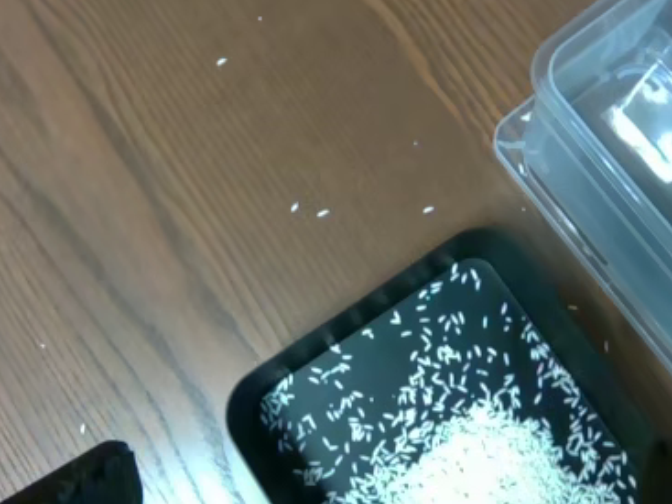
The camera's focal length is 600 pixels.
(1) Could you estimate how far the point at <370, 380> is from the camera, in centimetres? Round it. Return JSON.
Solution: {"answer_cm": 36}
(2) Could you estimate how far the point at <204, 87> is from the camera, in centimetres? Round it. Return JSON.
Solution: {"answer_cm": 41}
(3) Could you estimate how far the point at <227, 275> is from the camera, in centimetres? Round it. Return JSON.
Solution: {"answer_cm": 38}
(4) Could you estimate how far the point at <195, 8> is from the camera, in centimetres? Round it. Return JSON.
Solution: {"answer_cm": 42}
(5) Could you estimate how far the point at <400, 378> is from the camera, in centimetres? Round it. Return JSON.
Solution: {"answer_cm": 36}
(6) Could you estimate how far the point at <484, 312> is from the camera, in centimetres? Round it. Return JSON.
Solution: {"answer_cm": 36}
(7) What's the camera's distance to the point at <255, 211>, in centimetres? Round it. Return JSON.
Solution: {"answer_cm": 39}
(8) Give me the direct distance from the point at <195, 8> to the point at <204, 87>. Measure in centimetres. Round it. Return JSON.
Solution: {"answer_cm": 6}
